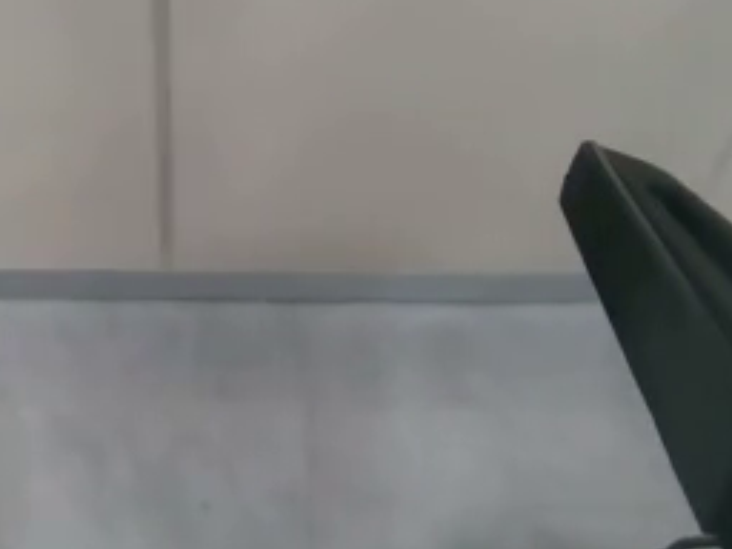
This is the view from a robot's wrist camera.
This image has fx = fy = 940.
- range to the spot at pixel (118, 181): 25.7 in.
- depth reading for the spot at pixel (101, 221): 26.9 in.
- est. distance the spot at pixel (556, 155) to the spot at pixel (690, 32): 4.7 in.
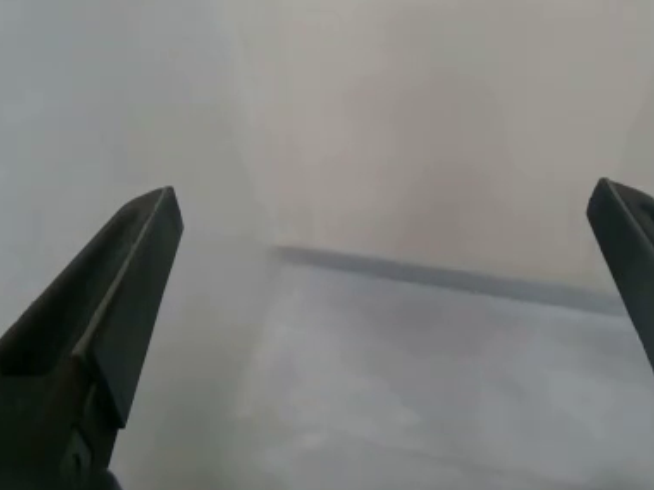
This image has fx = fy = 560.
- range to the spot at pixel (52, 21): 14.5 in.
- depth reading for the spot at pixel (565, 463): 27.5 in.
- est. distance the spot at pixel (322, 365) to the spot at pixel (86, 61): 20.7 in.
